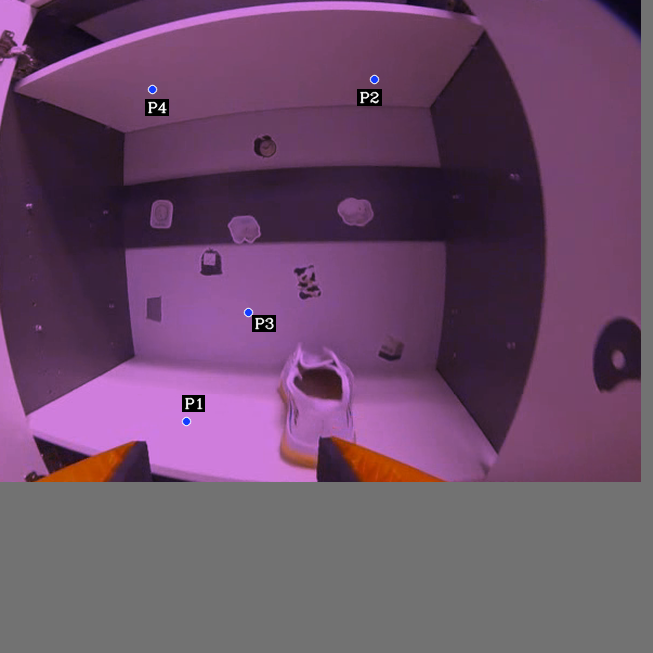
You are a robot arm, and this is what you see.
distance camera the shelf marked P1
303 mm.
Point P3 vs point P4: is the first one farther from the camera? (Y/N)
Y.
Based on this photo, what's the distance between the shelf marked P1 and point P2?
518 mm.
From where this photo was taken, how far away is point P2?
403 mm.
